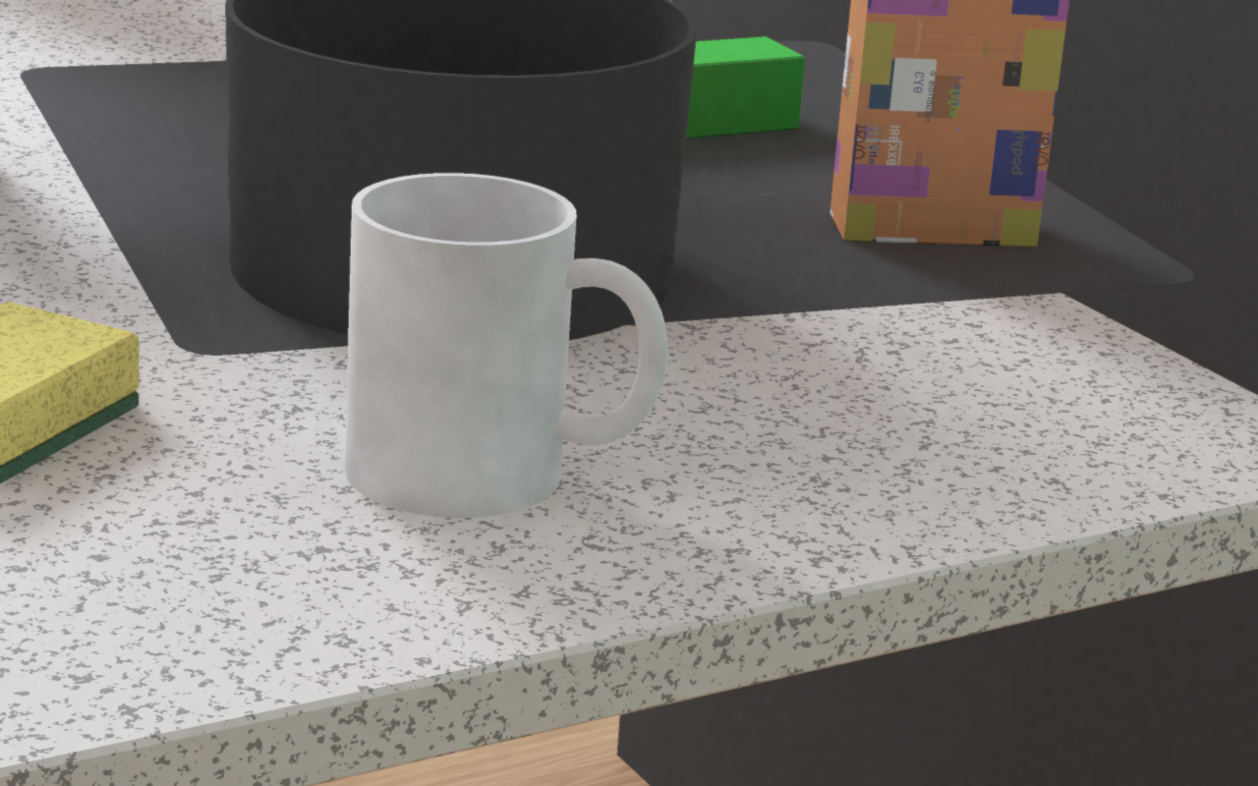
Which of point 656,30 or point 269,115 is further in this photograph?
point 656,30

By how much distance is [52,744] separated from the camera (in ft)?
2.548

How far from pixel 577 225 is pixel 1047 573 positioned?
0.253 meters

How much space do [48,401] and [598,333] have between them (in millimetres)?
253

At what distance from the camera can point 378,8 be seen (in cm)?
122.0

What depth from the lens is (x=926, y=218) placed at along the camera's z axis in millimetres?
1243

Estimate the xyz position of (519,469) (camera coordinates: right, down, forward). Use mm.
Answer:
(-39, 27, 940)

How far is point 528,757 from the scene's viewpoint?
7.621 ft

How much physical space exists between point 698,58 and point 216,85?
0.258 meters

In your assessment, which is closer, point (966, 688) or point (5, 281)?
point (5, 281)

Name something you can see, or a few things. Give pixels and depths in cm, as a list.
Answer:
- pot (452, 124): 104.9 cm

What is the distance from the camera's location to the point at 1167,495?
996mm

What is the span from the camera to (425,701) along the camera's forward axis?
2.721ft

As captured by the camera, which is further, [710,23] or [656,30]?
[710,23]

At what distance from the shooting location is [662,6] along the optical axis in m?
1.177

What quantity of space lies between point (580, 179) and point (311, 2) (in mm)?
195

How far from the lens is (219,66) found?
1.449 meters

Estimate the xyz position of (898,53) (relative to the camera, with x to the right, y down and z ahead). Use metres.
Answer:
(0.123, -0.154, 1.211)
